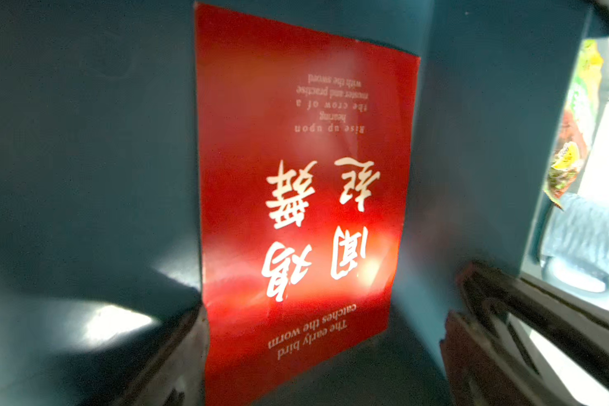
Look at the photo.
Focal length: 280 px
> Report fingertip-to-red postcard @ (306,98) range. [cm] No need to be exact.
7
